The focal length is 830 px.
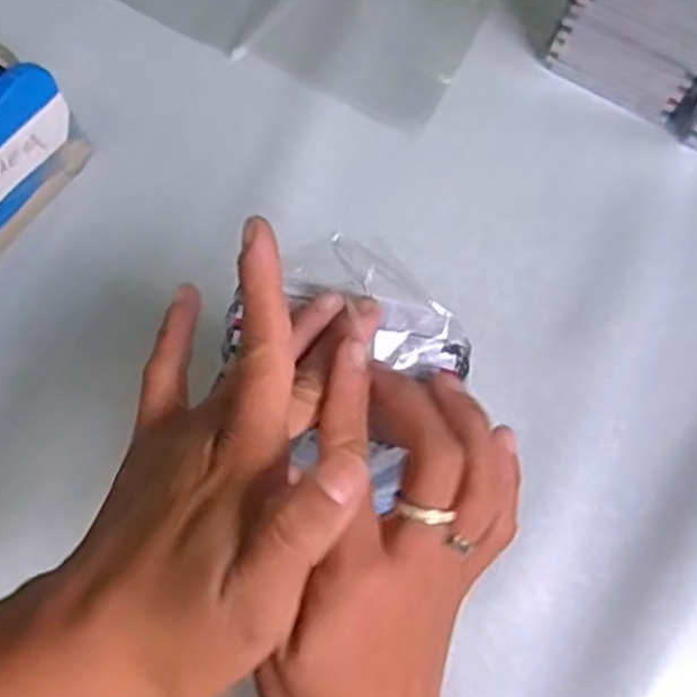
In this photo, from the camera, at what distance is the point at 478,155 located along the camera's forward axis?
0.521 m

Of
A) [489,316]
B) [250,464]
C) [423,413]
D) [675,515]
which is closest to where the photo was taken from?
[250,464]

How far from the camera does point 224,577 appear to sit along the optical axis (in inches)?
9.20

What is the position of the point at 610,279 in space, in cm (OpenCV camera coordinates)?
(15.1, -4.1, 48.7)

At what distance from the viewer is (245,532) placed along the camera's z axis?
0.239 m

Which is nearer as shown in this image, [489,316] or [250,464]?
[250,464]

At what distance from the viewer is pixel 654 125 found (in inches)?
21.13

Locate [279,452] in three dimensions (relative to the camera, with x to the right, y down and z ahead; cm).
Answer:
(-2.1, 3.2, 25.4)

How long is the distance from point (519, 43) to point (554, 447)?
286 millimetres

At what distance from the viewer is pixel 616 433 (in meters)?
0.447

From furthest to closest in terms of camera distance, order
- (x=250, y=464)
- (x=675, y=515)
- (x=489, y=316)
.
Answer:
(x=489, y=316)
(x=675, y=515)
(x=250, y=464)

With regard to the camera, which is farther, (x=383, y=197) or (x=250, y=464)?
(x=383, y=197)

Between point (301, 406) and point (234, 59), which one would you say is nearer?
point (301, 406)

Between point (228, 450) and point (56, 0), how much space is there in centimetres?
43.5

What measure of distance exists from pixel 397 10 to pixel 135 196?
0.233 m

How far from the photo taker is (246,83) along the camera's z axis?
0.530 metres

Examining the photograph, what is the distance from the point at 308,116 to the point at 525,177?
142 millimetres

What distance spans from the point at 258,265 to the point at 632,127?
0.364 metres

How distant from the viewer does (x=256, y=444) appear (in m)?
0.253

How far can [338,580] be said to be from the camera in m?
0.265

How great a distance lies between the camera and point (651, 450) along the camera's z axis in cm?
44.2

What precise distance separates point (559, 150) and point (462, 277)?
11.4 centimetres

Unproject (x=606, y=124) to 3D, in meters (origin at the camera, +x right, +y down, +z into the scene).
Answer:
(0.164, -0.144, 0.535)
